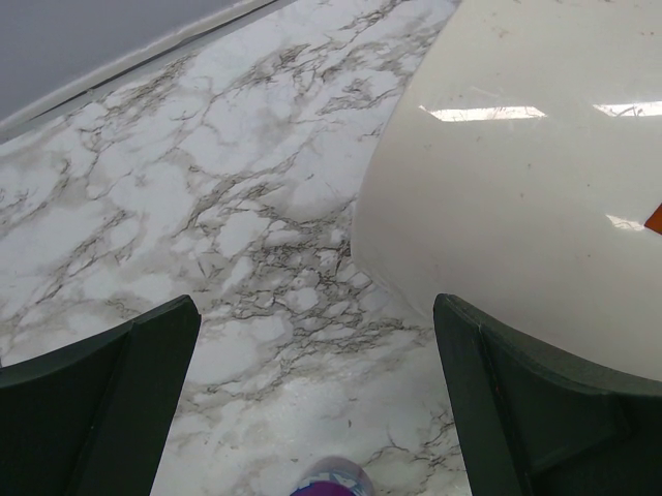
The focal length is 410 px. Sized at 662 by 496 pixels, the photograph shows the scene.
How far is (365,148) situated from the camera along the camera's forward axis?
0.429m

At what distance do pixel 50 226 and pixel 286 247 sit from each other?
10.32 inches

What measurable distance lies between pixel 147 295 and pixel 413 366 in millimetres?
265

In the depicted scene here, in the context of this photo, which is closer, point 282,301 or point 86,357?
point 86,357

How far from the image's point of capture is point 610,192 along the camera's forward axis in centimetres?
14.5

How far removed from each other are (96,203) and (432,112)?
1.326 feet

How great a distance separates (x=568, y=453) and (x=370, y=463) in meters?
0.307

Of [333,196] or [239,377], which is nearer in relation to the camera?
[239,377]

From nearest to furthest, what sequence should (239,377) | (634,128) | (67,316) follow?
(634,128), (239,377), (67,316)

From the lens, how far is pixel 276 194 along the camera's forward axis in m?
0.421

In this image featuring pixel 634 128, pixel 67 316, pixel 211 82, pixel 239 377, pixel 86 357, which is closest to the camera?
pixel 86 357

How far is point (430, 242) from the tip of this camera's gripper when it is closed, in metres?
0.070

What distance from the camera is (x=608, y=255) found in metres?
0.148

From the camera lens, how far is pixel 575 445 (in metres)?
0.062

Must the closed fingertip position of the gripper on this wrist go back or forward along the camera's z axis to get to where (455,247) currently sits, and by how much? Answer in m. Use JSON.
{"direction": "forward", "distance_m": 0.034}

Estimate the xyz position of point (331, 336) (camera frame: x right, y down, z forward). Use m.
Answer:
(-0.003, 0.076, 0.371)

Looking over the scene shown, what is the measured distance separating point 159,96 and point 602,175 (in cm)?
47.6

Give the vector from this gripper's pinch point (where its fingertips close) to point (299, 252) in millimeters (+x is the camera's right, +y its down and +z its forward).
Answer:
(-28, -19, 250)

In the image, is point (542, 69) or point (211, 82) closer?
point (542, 69)

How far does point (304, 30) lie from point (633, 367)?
0.482m

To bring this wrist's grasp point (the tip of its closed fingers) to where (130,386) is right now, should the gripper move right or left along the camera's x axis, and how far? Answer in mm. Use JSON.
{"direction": "left", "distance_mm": 44}

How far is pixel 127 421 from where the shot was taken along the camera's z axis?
0.100 m

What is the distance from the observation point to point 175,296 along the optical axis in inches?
15.61

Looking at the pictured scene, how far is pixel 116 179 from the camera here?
44.5 centimetres

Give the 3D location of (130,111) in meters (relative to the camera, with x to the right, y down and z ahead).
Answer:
(-0.240, -0.168, 0.473)

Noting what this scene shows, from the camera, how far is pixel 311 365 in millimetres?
365

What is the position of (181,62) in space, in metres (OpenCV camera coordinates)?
(-0.187, -0.233, 0.490)
